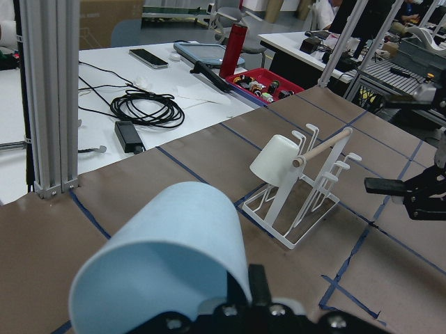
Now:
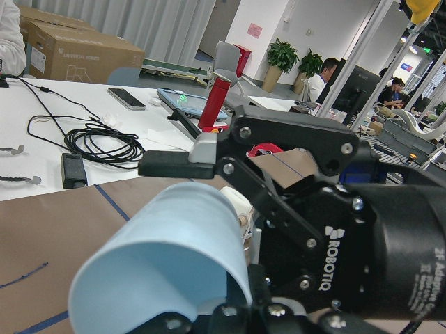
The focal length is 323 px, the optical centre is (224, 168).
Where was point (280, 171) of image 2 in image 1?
[306, 110]
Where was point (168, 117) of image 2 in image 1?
[190, 72]
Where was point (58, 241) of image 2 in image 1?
[146, 197]
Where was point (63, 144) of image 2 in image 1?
[111, 113]
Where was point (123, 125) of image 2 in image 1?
[154, 86]
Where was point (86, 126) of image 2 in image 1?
[126, 92]
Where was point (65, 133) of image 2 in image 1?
[109, 102]
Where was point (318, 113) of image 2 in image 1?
[336, 47]
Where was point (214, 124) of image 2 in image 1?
[235, 72]
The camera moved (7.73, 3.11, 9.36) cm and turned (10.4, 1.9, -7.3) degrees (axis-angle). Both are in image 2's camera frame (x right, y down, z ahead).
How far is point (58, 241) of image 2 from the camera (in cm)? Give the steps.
Same point in image 1: (146, 197)
Lens distortion: small
Without the rotation = (146, 197) rotated by (-10.4, -1.9, 7.3) degrees = (125, 247)
Parallax in x = 125 - 58 = 67 px
Pixels from centre = 125 - 224 = -99 px
Depth = (focal length * move right - pixels from centre * move ahead) / parallax = (323 * 7.73 - (-99) * 9.36) / 67 = (2496.79 - (-926.64)) / 67 = 3423.43 / 67 = 51.1 cm
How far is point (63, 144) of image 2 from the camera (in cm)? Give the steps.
Same point in image 1: (111, 113)
Lens distortion: small
Without the rotation = (111, 113) rotated by (-10.4, -1.9, 7.3) degrees = (105, 157)
Parallax in x = 105 - 63 = 42 px
Pixels from centre = 105 - 224 = -119 px
Depth = (focal length * move right - pixels from centre * move ahead) / parallax = (323 * 7.73 - (-119) * 9.36) / 42 = (2496.79 - (-1113.84)) / 42 = 3610.63 / 42 = 86.0 cm
